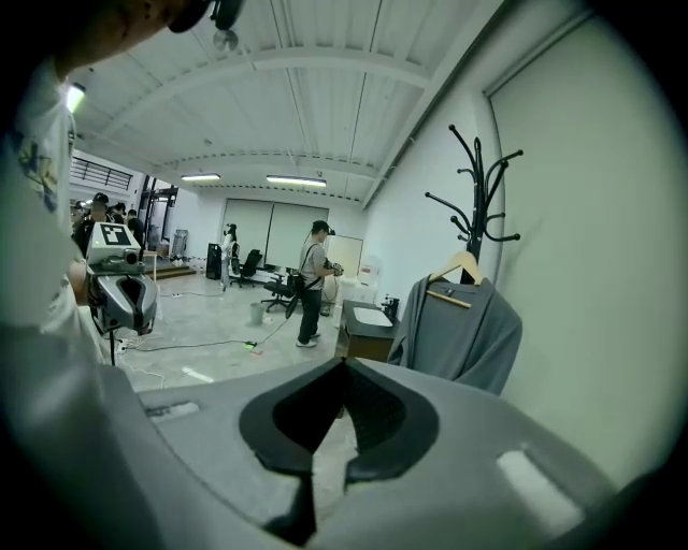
Give me the depth of point (316, 210). Report lengths in m. Answer: 4.48 metres
How far are the robe at (457, 332) and the rack at (484, 184) from each other? Report lengths in m. Answer: 0.50 metres
What's the z-distance of point (240, 285) from the camera? Report lengths in m. Answer: 3.99 metres
I'd like the distance from the camera to point (224, 206). Report lengths in m. Answer: 4.23 metres
As seen in the photo, which lies farther from the camera: the rack at (484, 184) or point (396, 338)? Answer: point (396, 338)
Point (213, 318) is further than the robe at (457, 332) by how much? Report lengths in m. Answer: 1.68 metres
So how far away from us is point (381, 235) in this picture? Report lengths in m. Answer: 2.61 metres
What's the range from the camera to point (412, 259)? Report lengths in m. Answer: 1.39 metres
